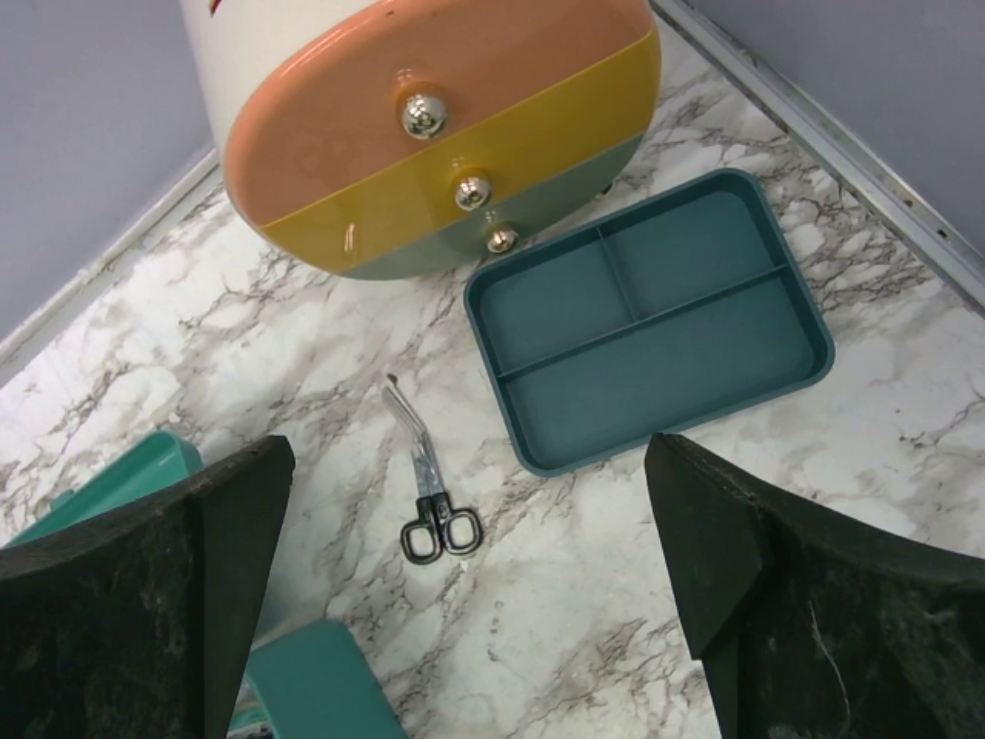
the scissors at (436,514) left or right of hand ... left
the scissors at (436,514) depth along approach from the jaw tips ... 125 millimetres
